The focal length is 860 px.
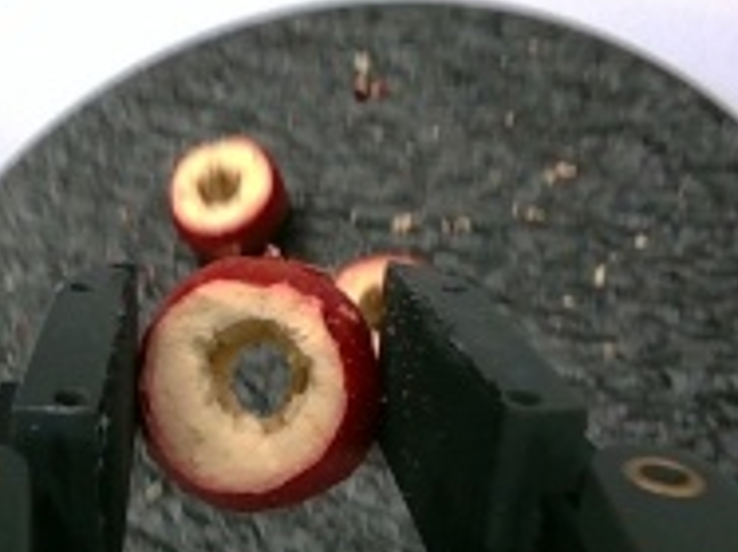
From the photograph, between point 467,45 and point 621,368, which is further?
point 467,45

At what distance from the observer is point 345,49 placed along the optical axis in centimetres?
23.2

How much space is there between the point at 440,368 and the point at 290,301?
20 mm

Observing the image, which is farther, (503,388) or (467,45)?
(467,45)

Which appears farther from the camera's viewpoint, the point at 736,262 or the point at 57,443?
the point at 736,262

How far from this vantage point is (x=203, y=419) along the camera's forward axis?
0.10 metres

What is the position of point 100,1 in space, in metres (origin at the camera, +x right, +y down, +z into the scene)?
(-0.097, -0.100, 0.298)

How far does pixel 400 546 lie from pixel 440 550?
0.285 ft

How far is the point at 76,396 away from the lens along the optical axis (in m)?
0.07

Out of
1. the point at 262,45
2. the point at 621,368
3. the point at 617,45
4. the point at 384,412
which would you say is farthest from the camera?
the point at 262,45

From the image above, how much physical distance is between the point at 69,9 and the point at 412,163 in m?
0.16

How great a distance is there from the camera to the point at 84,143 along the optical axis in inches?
9.15

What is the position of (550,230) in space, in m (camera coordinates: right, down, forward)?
(0.038, -0.010, 0.198)

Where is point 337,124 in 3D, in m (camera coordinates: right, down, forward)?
(-0.009, -0.040, 0.226)

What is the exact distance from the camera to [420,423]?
0.304ft

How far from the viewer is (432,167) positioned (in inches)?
8.40

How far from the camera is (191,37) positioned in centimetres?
27.7

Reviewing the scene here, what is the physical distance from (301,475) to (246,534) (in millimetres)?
88

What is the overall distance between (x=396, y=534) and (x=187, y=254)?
0.290 feet

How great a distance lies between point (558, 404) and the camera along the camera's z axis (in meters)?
0.07

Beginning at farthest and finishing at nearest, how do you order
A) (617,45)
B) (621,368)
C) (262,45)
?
(262,45), (617,45), (621,368)

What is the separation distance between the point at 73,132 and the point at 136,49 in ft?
0.19

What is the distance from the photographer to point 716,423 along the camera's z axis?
0.550 feet
